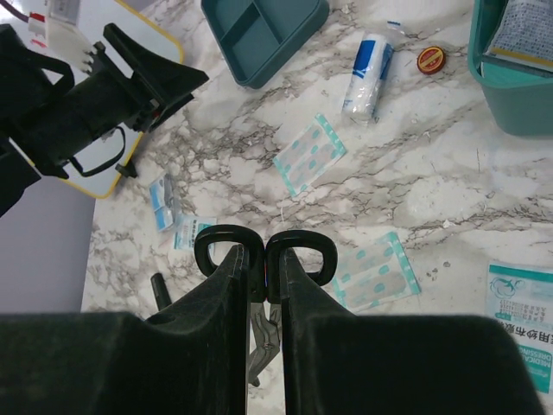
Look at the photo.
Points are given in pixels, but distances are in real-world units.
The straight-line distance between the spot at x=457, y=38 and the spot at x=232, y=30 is 12.6 in.
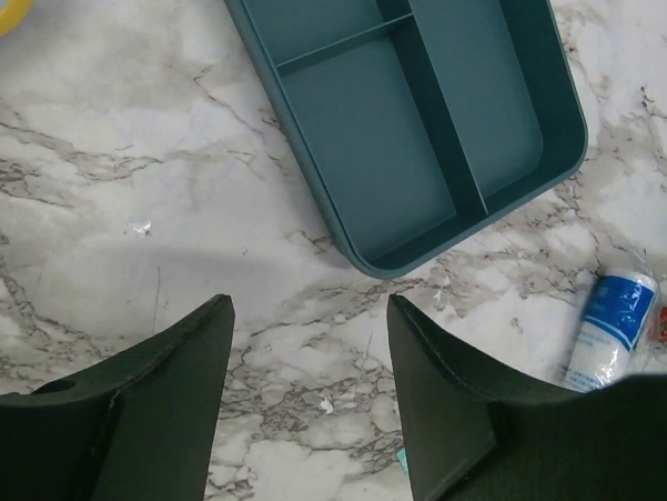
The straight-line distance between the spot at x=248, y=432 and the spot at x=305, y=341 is 2.1 in.
